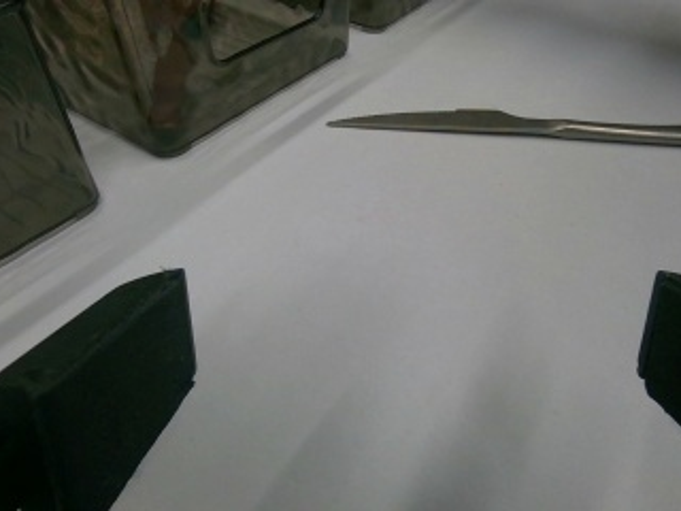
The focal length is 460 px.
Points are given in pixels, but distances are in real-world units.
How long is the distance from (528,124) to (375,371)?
0.173 m

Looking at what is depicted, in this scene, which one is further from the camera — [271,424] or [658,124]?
[658,124]

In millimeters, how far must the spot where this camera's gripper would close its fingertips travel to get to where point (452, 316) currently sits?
60

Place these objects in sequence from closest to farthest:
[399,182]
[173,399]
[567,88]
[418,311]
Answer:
[173,399] < [418,311] < [399,182] < [567,88]

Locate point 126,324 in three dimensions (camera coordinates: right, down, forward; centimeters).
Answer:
(-3.0, 1.0, 6.8)

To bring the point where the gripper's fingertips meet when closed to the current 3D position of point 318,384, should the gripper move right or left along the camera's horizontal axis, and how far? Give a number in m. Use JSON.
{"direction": "left", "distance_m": 0.025}

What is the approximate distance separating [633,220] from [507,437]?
0.129 meters

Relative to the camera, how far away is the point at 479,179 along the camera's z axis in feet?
0.717

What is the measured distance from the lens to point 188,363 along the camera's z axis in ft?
0.276

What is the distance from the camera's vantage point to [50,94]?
159 mm

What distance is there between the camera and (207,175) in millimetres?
213

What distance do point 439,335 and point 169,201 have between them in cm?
12.5

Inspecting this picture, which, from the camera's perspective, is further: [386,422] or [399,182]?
[399,182]

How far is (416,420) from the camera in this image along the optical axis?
0.140 m

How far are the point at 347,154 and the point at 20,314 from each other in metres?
0.146

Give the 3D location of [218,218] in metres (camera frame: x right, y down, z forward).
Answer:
(-0.050, -0.015, 0.196)

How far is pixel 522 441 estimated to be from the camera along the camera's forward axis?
0.136m

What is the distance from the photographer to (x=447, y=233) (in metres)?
0.194

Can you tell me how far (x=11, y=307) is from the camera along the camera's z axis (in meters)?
0.164

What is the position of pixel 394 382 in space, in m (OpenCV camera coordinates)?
(0.018, 0.041, 0.148)

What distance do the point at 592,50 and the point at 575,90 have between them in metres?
0.072

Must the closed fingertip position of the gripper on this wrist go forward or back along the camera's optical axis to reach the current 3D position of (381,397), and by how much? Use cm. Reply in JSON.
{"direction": "forward", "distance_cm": 3.3}

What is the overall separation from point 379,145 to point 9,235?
158 millimetres

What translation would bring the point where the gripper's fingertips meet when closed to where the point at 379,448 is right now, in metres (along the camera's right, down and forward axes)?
(-0.006, 0.049, 0.022)

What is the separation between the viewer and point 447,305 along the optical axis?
16.9 cm

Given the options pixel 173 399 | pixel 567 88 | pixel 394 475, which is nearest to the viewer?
pixel 173 399
